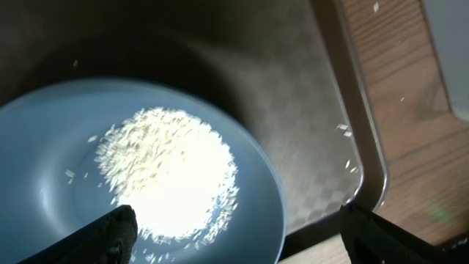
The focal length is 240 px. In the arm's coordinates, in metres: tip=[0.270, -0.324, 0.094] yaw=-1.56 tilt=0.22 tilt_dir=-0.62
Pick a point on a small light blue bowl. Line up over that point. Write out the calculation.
Small light blue bowl: pixel (51, 120)
Going straight down, the gripper lands at: (219, 141)
Gap right in the image ≈ -0.107 m
Gap up in the image ≈ 0.023 m
Image right, in the arm's axes = (cos(yaw), sin(yaw)) = (cos(-1.56), sin(-1.56)) = (0.011, -1.000)
Image up, in the arm's axes = (-sin(yaw), cos(yaw)) = (1.000, 0.011)
Move = gap right × image right + gap up × image up = -0.107 × (0.011, -1.000) + 0.023 × (1.000, 0.011) = (0.022, 0.107) m
New position = tip + move = (0.270, -0.324) + (0.022, 0.107) = (0.292, -0.217) m
Length of the move = √(0.022² + 0.107²) = 0.109 m
Already lined up (within 0.02 m)? 0.109 ≥ 0.02, so no
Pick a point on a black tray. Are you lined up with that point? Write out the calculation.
Black tray: pixel (237, 50)
Going straight down, the gripper lands at: (219, 141)
Gap right in the image ≈ 0.014 m
Gap up in the image ≈ 0.068 m
Image right, in the arm's axes = (cos(yaw), sin(yaw)) = (cos(-1.56), sin(-1.56)) = (0.011, -1.000)
Image up, in the arm's axes = (-sin(yaw), cos(yaw)) = (1.000, 0.011)
Move = gap right × image right + gap up × image up = 0.014 × (0.011, -1.000) + 0.068 × (1.000, 0.011) = (0.068, -0.013) m
New position = tip + move = (0.270, -0.324) + (0.068, -0.013) = (0.338, -0.337) m
Length of the move = √(0.068² + (-0.013)²) = 0.069 m
Lined up (within 0.02 m)? 0.069 ≥ 0.02, so no
